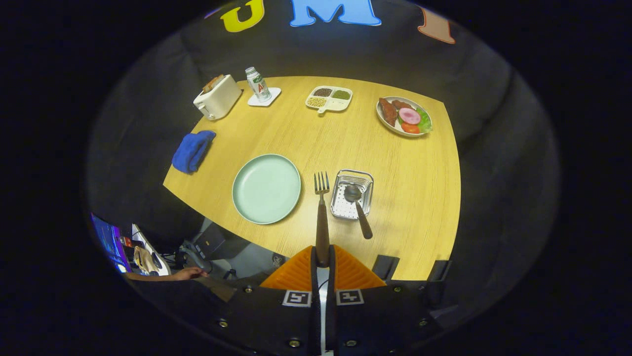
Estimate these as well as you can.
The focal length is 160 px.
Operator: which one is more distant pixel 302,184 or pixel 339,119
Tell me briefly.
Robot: Probably pixel 339,119.
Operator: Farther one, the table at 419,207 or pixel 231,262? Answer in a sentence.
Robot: The more distant is pixel 231,262.
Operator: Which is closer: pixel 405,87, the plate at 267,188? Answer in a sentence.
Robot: The plate at 267,188 is in front.
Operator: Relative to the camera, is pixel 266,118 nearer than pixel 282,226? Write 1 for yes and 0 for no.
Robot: 0
